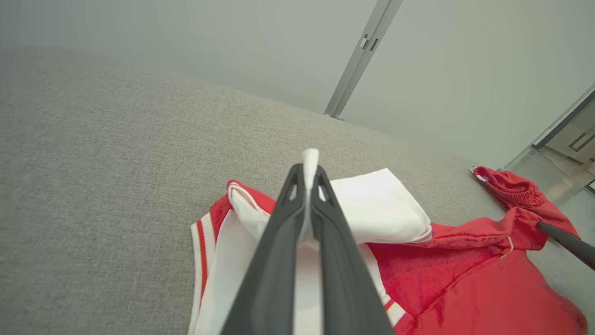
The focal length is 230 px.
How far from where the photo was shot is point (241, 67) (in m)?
0.624

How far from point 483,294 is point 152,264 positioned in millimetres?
286

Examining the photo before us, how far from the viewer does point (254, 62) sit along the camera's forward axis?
619 mm

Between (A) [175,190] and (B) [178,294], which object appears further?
(A) [175,190]

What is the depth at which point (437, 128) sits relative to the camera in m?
0.850

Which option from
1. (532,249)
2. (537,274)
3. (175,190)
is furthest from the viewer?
(532,249)

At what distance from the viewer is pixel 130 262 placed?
136 mm

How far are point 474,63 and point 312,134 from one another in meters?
0.714

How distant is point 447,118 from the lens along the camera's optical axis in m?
0.828

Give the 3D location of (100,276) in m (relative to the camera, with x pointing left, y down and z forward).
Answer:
(0.114, 0.068, 0.125)

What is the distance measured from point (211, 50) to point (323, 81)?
321 mm

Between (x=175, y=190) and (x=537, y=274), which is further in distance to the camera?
(x=537, y=274)

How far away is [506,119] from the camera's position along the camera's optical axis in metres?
0.863

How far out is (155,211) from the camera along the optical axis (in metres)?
0.164

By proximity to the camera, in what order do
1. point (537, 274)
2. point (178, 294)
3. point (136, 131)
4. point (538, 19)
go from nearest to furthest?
1. point (178, 294)
2. point (136, 131)
3. point (537, 274)
4. point (538, 19)

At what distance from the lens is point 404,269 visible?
0.656ft

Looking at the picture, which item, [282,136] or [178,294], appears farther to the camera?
[282,136]

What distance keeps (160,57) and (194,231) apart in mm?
598

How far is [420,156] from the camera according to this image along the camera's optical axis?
0.427 metres

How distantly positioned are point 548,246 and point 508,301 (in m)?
0.237

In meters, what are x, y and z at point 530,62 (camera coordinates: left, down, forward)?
(-0.787, -0.332, 0.722)

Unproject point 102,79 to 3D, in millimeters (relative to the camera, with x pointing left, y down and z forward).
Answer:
(235, -97, 263)

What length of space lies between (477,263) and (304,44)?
0.590m
